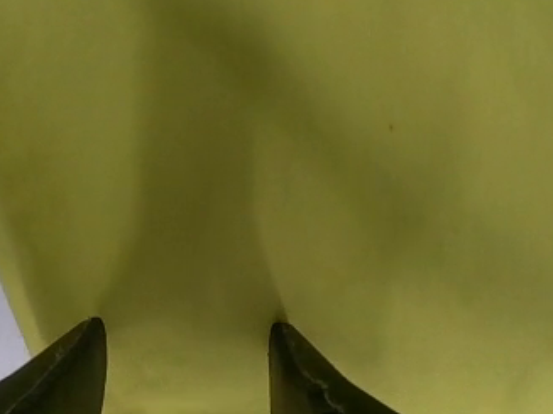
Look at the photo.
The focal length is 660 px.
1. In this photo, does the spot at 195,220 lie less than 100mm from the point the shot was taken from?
no
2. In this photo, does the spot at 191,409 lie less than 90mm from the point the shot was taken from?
no
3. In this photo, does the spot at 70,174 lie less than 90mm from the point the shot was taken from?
no
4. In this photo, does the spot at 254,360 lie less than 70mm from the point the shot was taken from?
no
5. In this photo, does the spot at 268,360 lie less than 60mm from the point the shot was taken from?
no
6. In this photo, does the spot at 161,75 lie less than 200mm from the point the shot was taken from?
yes
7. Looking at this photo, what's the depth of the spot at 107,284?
roughly 150mm
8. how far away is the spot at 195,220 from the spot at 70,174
roughly 28mm
